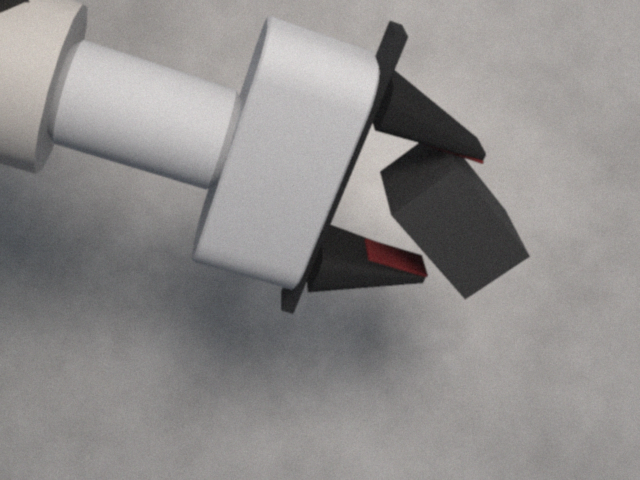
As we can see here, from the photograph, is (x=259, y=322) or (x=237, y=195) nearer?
(x=237, y=195)

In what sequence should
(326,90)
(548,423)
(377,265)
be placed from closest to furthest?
(326,90) → (377,265) → (548,423)

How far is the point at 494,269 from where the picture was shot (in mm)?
346

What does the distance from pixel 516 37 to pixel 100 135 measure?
0.398 metres

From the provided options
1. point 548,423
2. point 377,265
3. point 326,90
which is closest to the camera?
point 326,90

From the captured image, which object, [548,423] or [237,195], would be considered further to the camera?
[548,423]

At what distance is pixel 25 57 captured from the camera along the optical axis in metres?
0.289

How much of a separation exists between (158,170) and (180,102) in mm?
29

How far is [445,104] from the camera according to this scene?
24.30 inches

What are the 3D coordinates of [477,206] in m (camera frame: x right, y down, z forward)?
(0.062, -0.013, 0.332)

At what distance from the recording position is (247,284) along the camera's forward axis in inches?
23.97

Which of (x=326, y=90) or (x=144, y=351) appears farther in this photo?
(x=144, y=351)

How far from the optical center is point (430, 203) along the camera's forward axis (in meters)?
0.330

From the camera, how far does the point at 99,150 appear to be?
0.318 meters

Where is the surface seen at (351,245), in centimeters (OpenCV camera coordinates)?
(1.4, 0.2, 36.2)

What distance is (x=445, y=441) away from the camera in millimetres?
602

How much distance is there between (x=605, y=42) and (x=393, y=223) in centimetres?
20.6

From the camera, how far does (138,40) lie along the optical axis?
0.620m

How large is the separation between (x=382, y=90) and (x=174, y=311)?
33.2 centimetres

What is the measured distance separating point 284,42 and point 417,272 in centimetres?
11.5

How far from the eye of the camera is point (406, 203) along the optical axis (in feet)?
1.084

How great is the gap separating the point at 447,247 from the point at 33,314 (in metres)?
0.374

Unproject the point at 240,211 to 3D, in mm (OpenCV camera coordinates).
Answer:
(-31, -11, 326)
